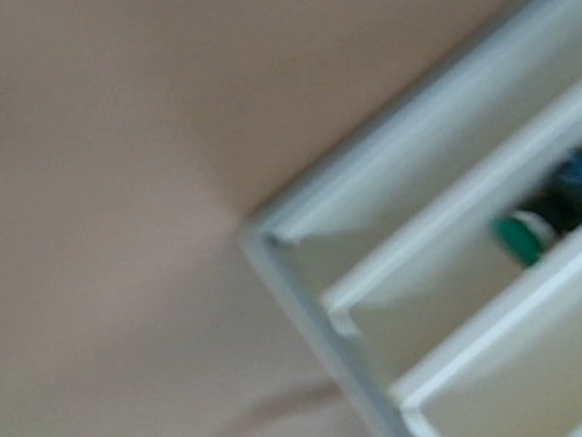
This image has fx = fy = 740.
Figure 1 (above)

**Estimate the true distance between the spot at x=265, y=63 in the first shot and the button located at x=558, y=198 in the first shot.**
17cm

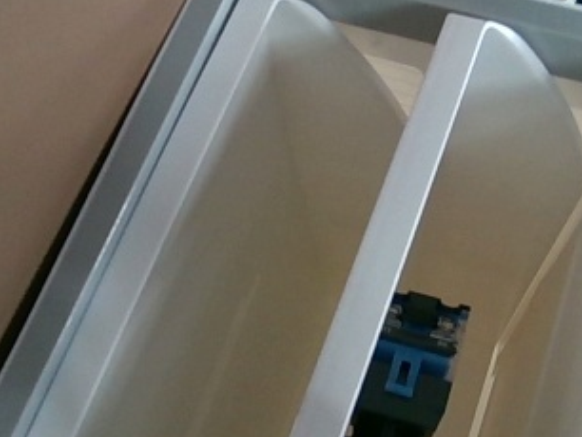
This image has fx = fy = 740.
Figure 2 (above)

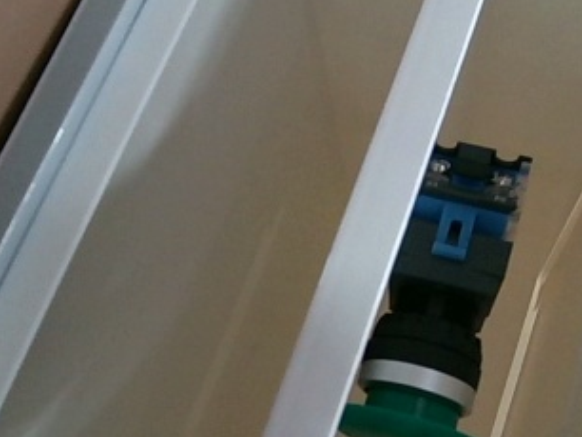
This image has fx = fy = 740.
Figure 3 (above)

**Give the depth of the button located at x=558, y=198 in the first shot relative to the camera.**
40cm

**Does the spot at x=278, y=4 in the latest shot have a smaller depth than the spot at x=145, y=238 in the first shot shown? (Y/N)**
Y

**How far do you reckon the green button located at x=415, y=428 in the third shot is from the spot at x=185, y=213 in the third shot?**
9cm

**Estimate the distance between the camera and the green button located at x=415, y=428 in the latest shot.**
16cm

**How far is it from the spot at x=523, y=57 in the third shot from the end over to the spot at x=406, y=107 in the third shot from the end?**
7cm

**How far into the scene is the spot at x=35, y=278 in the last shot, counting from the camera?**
15cm

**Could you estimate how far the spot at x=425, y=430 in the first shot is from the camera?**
34cm

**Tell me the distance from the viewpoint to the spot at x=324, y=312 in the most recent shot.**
13cm

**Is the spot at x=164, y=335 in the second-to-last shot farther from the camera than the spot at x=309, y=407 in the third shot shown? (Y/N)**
Y

